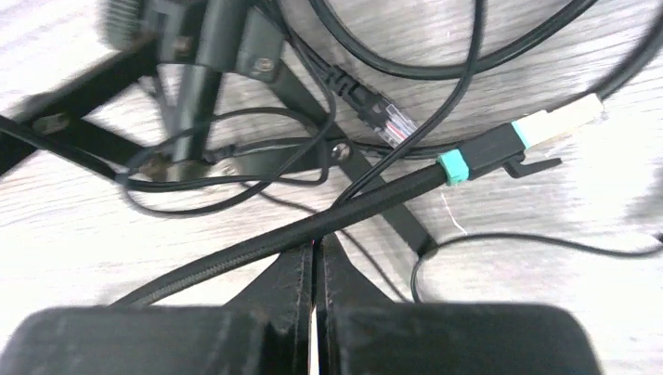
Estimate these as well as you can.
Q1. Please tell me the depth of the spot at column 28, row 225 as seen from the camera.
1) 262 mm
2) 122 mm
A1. 1

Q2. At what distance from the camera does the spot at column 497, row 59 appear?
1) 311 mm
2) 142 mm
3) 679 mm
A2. 2

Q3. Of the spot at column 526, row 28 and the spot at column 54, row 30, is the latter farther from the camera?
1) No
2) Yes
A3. 2

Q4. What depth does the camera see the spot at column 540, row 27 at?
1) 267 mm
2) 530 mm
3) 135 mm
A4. 3

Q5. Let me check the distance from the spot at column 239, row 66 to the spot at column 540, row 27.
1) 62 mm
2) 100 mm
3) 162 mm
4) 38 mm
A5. 2

